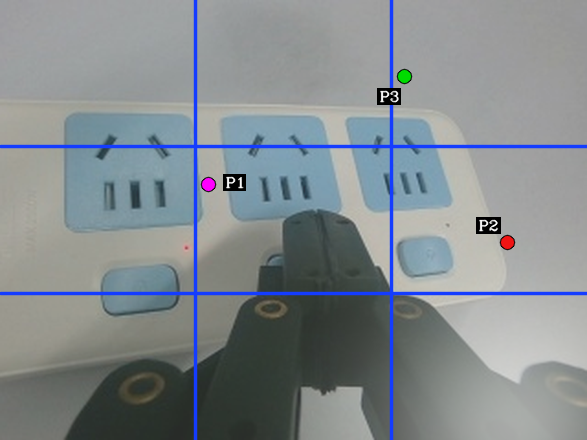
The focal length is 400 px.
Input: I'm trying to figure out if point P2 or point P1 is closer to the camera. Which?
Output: Point P1 is nearer.
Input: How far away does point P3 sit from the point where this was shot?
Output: Depth: 19.5cm.
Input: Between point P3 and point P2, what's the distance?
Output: approx 9.1cm
